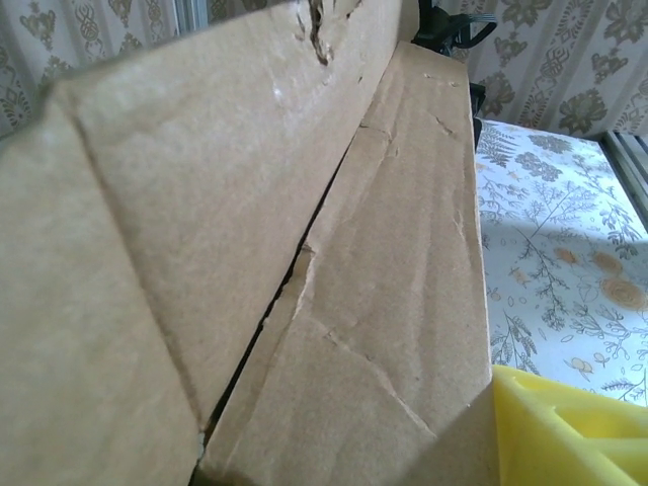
The surface at <615, 300> and the surface at <385, 371> sit about thirty-five centimetres from each other.
Out of the surface at <615, 300> and the surface at <613, 48>, the one further from the camera is the surface at <613, 48>.
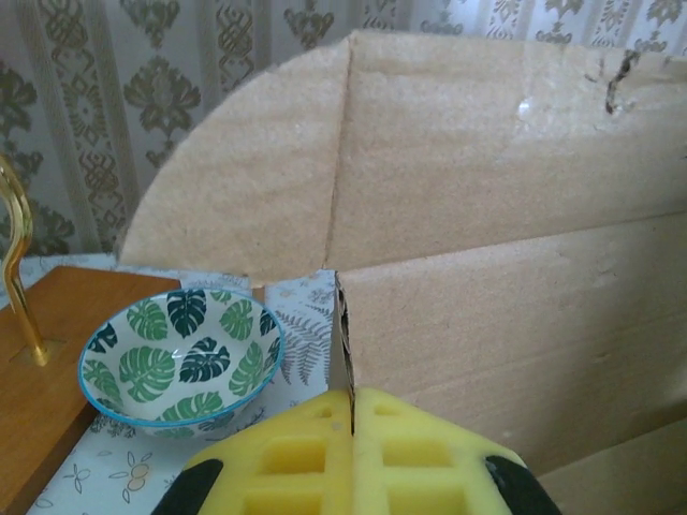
The surface at <277, 431> and the surface at <576, 292> sit about eleven centimetres from each other.
Out of the surface at <576, 292> and the surface at <37, 217>, the one further from the camera is the surface at <37, 217>.
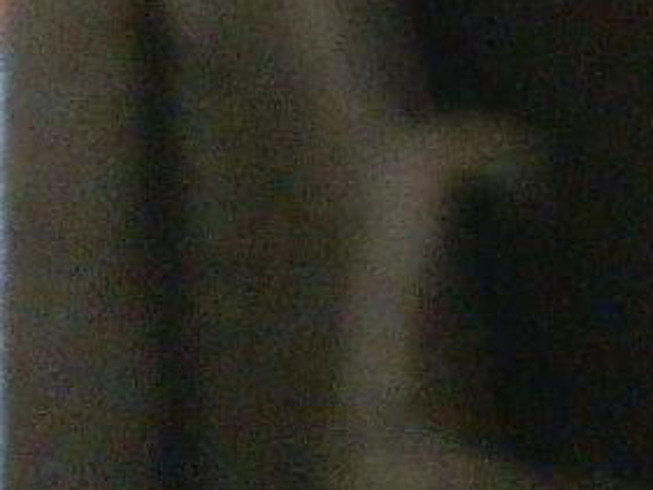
The surface at <607, 231> and the surface at <626, 377> sit about three centimetres from each other.
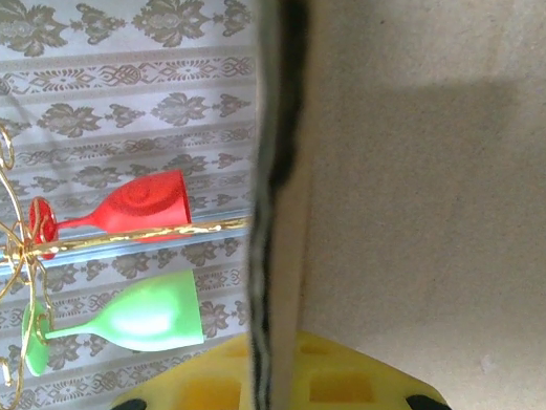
The surface at <159, 293> and the surface at <106, 60> sit about twenty-five centimetres from each other.
